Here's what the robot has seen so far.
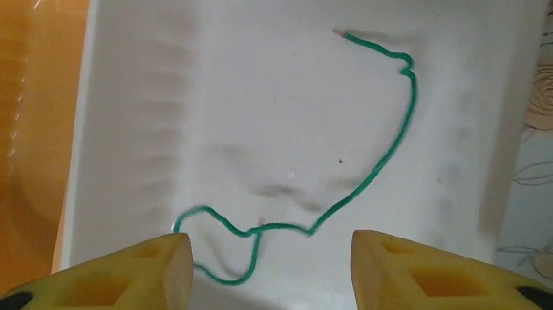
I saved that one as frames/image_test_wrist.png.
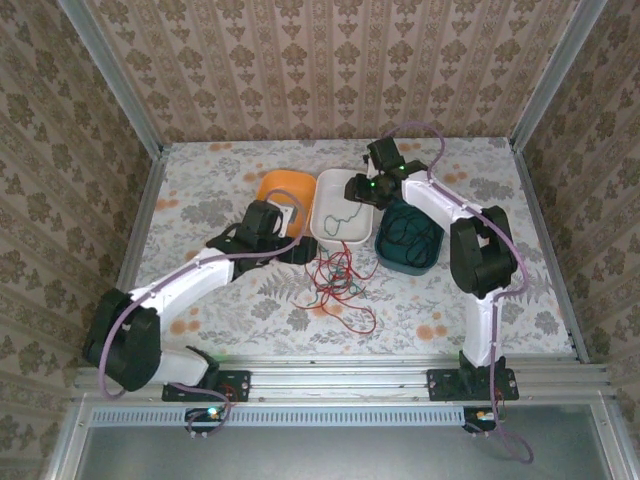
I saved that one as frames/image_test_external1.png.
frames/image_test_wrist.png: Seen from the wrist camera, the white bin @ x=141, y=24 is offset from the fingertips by 6cm left.
